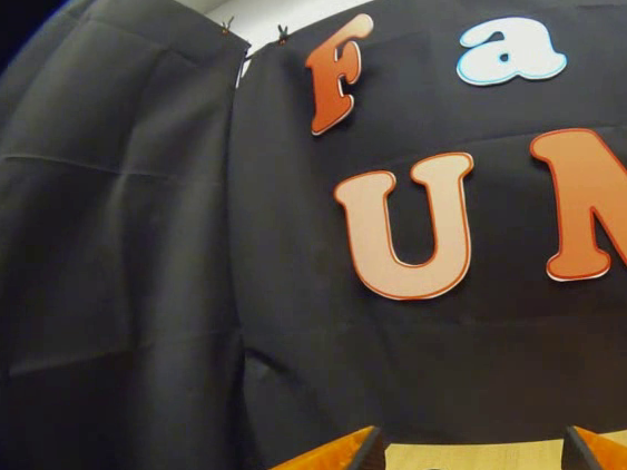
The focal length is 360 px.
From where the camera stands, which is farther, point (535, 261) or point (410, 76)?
point (410, 76)

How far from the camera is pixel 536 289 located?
54.3 cm

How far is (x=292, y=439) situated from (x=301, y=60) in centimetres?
116.2

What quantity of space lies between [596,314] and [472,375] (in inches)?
11.25

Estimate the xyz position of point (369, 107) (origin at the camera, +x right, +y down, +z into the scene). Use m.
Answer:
(0.104, -0.339, 0.791)

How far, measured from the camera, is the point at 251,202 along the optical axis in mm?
960

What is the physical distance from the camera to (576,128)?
523 millimetres

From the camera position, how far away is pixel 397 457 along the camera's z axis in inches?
24.41

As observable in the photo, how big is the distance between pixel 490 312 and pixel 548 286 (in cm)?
12.5

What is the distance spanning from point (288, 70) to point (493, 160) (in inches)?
27.39

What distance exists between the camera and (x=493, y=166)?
61.2 centimetres

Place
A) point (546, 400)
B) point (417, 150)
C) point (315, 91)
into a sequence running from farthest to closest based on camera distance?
point (315, 91)
point (417, 150)
point (546, 400)

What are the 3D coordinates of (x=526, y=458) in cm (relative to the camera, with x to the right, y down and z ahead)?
(35.7, 48.7, 45.9)

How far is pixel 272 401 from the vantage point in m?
0.84

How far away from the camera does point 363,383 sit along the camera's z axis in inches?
28.78

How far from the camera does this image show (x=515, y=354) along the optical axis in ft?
1.82

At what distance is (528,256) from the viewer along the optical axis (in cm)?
55.7

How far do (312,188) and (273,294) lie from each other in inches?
11.88

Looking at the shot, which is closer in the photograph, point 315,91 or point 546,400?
point 546,400

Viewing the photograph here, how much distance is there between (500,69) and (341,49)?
0.45 m

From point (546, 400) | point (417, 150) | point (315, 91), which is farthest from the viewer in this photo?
point (315, 91)

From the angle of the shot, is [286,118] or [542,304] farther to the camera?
[286,118]

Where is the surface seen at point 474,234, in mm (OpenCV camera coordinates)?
(300, -5, 619)
